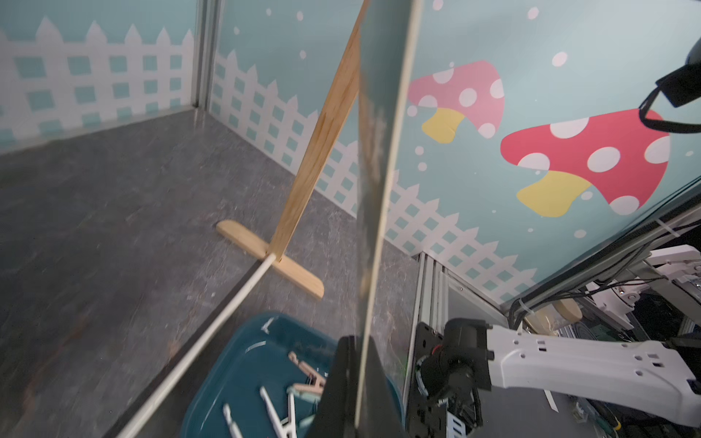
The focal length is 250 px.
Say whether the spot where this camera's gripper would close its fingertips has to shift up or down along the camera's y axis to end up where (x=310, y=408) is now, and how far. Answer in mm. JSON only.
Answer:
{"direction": "down", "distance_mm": 200}

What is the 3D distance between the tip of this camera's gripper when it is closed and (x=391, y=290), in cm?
48.2

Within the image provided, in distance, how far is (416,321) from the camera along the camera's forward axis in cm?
52.9

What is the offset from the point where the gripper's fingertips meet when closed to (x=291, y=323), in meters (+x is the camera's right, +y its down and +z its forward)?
(-0.087, 0.094, 0.245)

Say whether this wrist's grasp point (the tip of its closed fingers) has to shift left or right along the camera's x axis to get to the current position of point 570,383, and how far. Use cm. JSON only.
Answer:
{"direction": "right", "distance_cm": 28.9}

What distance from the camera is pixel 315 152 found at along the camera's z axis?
0.305 m

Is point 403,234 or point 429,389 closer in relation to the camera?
point 429,389

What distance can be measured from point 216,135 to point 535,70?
2.259 ft

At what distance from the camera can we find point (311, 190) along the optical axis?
336 millimetres

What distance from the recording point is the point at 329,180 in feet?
2.249

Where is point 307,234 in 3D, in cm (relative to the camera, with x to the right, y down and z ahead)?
(-10.3, 4.4, 54.2)

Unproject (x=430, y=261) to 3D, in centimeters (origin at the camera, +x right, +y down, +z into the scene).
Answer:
(21.8, 13.0, 69.7)

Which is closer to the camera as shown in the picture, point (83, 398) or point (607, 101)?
point (83, 398)

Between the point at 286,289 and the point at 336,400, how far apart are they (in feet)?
1.292

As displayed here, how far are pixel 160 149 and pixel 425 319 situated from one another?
64.9 centimetres

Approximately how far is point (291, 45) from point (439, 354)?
65.4 cm

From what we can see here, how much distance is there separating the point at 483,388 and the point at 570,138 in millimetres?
452

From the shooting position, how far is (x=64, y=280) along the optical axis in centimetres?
30.2

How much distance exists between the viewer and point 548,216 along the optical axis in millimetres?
552

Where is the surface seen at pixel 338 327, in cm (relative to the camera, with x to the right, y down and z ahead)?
(-2.7, 19.2, 43.4)

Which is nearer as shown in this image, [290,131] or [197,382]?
[197,382]

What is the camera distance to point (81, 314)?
0.949 ft

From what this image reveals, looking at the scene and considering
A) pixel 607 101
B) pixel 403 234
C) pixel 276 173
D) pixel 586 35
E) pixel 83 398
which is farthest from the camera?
pixel 403 234

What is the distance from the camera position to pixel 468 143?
52.8 cm

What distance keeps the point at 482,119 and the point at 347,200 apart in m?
0.373

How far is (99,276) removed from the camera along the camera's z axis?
32.0 centimetres

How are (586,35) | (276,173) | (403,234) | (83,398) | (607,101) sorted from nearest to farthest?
1. (83,398)
2. (586,35)
3. (607,101)
4. (276,173)
5. (403,234)
